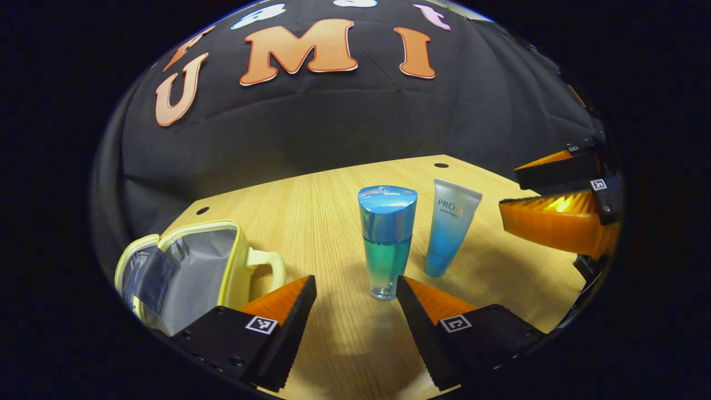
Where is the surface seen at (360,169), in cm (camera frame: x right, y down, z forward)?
(1.7, -14.5, 64.9)

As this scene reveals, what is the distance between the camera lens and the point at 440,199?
0.553 ft

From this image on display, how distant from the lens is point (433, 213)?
0.605 feet

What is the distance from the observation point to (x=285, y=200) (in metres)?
0.490

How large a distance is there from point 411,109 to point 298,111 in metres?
0.417

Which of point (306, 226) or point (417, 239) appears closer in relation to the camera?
point (417, 239)

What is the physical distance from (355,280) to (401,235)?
0.148 m

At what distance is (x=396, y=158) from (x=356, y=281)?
1.987 feet

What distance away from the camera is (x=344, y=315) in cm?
17.9

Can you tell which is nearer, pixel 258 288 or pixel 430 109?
pixel 258 288

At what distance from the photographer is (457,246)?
176 mm

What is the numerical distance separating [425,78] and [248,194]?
0.845 metres

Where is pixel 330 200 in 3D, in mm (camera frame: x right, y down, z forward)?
(-66, -10, 457)

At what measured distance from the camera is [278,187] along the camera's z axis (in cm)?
58.0

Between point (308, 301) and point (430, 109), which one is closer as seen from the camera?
point (308, 301)

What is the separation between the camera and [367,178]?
0.560 m

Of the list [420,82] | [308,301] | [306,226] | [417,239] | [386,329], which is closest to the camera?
[308,301]

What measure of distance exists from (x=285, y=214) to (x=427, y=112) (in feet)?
2.209

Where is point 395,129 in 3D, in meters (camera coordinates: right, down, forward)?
(0.152, -0.322, 0.619)

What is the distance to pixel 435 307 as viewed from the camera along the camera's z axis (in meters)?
0.085

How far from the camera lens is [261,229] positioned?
0.371 meters

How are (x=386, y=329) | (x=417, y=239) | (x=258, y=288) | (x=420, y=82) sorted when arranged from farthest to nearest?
(x=420, y=82) → (x=417, y=239) → (x=258, y=288) → (x=386, y=329)

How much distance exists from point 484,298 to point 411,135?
672 mm
